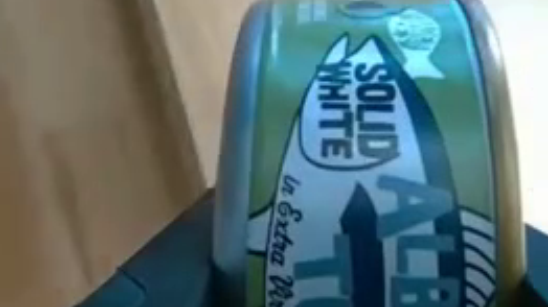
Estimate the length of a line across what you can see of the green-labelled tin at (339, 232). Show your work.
Actual span ≈ 3.3 cm
Edges: (216, 232), (521, 232)
Span in the image = 521 - 216 = 305 px
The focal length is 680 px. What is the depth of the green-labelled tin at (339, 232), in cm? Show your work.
Distance from the camera = focal length · actual span / span in the image = 680 · 3.3 / 305 = 7.4 cm
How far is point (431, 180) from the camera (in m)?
0.074
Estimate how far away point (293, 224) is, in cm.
7.3
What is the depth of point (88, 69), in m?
0.217
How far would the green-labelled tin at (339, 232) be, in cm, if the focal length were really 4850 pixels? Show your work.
Distance from the camera = focal length · actual span / span in the image = 4850 · 3.3 / 305 = 52.5 cm
